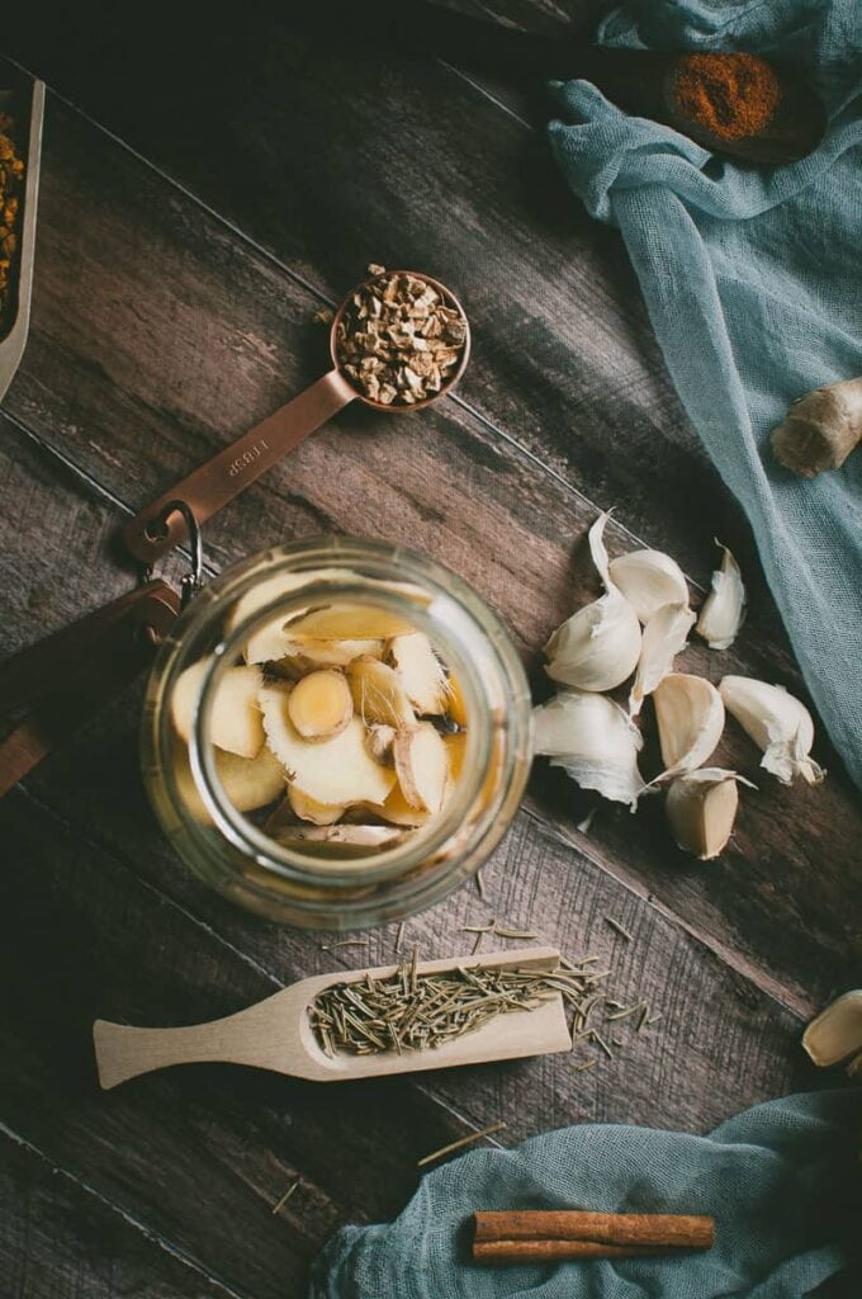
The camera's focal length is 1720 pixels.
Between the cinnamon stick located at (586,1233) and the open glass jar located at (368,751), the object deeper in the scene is the cinnamon stick.
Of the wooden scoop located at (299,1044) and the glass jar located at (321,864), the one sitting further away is the wooden scoop.
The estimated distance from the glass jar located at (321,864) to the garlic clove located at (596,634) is 14.0 cm.
